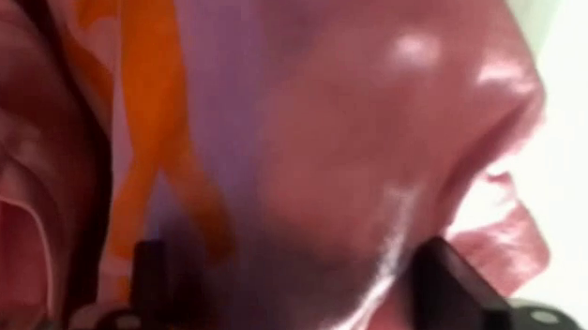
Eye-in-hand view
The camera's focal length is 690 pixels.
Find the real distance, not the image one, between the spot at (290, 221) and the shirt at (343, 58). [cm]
3.4
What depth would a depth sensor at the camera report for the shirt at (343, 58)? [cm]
14.2
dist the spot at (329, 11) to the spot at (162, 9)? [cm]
4.0
